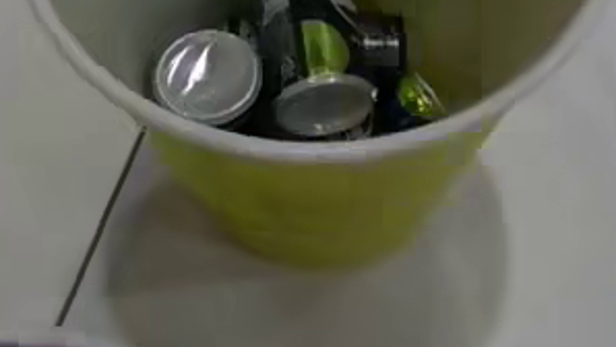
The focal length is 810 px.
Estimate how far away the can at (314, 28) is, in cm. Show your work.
Real size ~ 4.6 cm
Opposite edges: (261, 39), (358, 20)
Size in pixels = sqrt((358 - 261)**2 + (39 - 20)**2) = 99 px
Distance = focal length * real size / size in pixels = 810 * 4.6 / 99 = 37.6 cm
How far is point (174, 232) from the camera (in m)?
0.467
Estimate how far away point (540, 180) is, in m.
0.476
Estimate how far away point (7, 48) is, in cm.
51.2
